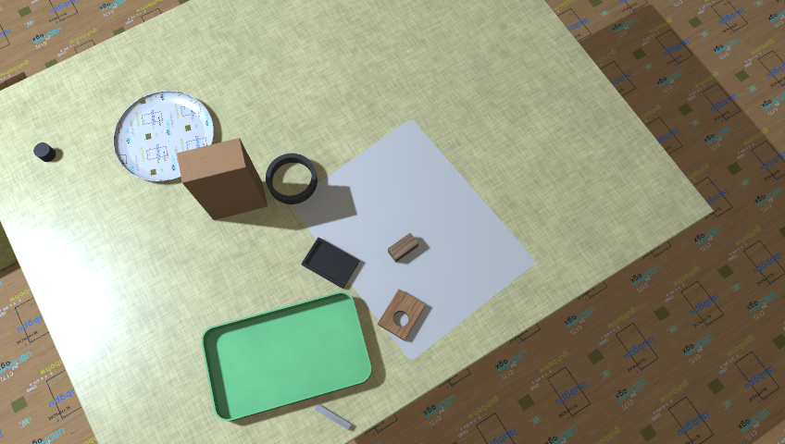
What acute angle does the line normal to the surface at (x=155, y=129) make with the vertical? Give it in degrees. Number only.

0

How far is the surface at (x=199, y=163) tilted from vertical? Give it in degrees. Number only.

90

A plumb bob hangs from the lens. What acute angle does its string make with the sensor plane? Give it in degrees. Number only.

72

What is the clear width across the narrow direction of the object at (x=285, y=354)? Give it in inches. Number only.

6.0

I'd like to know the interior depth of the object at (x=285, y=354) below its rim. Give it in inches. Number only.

0.9

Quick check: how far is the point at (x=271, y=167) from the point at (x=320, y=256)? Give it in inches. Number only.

7.5

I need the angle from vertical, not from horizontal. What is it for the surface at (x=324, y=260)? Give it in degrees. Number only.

90

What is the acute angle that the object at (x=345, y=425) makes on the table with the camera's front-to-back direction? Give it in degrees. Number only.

61

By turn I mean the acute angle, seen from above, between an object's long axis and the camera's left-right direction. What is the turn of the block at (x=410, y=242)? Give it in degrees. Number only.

37

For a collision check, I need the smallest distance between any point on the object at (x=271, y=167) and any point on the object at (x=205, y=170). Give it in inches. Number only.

0.4

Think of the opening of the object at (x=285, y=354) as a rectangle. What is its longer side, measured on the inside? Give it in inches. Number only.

10.3

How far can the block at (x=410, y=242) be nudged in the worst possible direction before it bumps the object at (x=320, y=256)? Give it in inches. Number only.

2.1

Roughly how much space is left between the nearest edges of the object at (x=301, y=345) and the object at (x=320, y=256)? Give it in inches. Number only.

0.4

